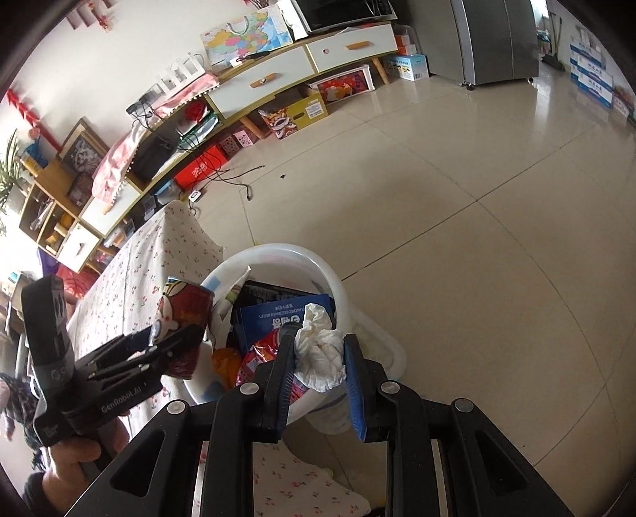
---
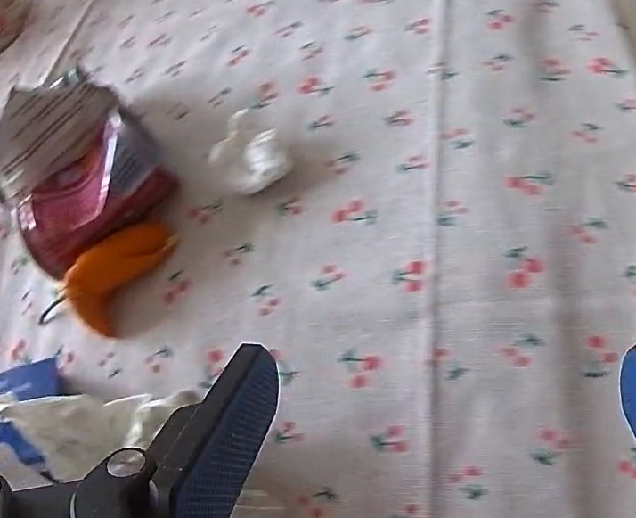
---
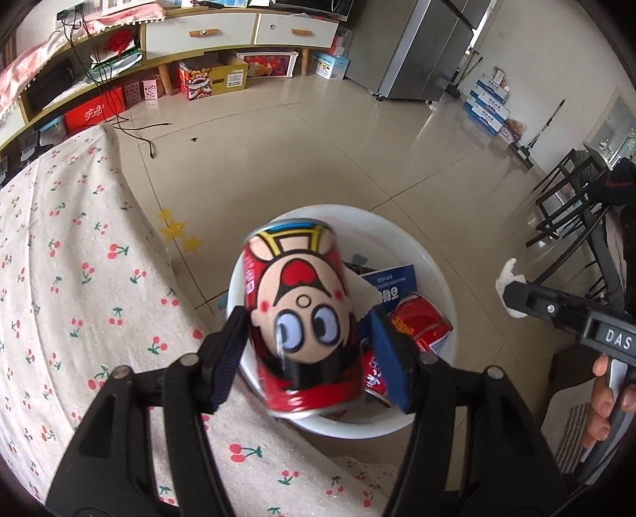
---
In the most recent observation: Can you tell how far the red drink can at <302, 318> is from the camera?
~0.091m
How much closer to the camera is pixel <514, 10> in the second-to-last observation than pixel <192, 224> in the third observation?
0.239m
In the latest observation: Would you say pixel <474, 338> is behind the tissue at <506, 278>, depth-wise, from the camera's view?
Yes
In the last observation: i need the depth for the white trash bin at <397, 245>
~0.226m
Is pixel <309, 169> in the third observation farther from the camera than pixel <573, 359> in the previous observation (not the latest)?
Yes
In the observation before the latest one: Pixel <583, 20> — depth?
~0.264m
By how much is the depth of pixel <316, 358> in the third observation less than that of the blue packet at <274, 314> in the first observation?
0.143m
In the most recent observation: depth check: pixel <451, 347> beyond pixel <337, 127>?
No
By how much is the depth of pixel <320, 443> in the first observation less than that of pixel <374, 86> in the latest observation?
0.735m
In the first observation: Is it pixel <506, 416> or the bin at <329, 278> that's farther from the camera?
Pixel <506, 416>
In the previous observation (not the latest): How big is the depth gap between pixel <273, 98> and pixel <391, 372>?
~0.087m
